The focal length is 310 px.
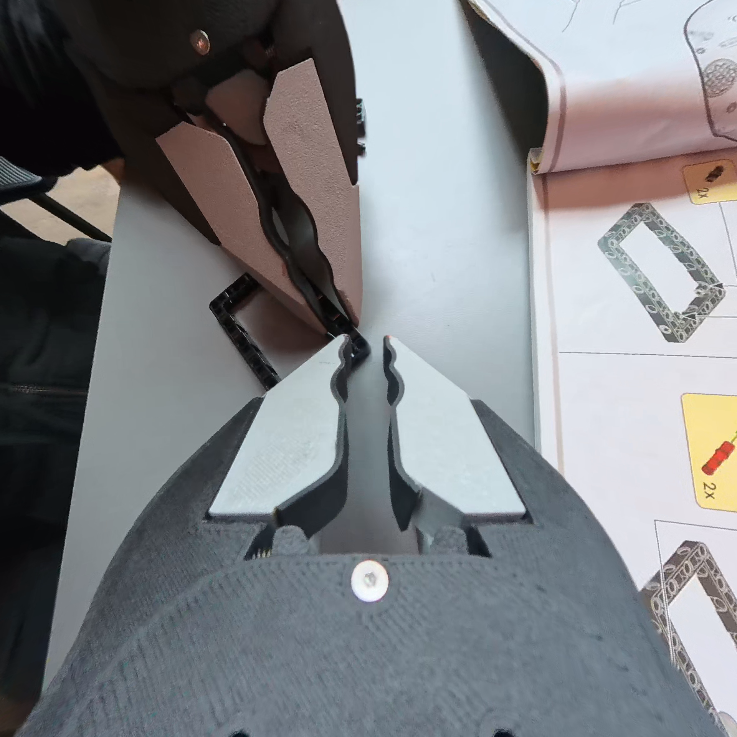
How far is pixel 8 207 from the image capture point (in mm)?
1412

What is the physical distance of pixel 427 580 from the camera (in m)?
0.050

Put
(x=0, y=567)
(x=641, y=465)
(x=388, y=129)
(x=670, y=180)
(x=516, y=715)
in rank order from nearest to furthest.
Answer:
(x=516, y=715)
(x=641, y=465)
(x=670, y=180)
(x=388, y=129)
(x=0, y=567)

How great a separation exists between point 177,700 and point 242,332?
0.159 metres

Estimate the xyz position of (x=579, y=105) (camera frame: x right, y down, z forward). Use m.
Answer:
(0.087, -0.108, 0.127)

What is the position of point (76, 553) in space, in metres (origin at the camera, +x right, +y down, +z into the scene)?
(-0.156, 0.098, 0.164)

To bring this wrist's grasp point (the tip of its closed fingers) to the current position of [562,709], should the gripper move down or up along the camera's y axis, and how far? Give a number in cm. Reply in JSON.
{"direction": "down", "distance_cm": 5.6}

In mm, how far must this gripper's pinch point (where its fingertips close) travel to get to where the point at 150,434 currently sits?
136

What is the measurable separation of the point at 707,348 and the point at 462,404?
0.378 ft

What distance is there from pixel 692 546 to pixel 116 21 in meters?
0.261

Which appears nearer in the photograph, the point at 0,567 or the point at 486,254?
the point at 486,254

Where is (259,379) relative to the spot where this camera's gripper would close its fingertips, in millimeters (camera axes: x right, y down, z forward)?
(-59, 20, 14)

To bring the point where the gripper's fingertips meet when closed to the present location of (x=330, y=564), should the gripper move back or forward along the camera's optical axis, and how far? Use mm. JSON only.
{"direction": "back", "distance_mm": 101}

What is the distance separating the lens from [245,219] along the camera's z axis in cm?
13.0

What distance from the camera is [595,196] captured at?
154mm

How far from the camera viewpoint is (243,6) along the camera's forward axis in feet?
0.321

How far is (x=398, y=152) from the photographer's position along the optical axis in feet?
0.637

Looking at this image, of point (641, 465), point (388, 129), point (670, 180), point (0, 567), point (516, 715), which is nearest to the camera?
point (516, 715)

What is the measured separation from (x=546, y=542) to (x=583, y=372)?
10.0 centimetres

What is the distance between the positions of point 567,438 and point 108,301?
28.4cm

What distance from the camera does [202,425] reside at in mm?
170

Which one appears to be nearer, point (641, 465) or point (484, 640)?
point (484, 640)

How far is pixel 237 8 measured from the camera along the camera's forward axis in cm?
9.8

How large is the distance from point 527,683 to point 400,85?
0.288 m

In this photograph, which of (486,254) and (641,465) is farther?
(486,254)

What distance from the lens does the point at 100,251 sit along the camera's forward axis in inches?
16.02

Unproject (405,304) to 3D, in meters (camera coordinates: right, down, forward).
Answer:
(0.020, -0.034, 0.165)
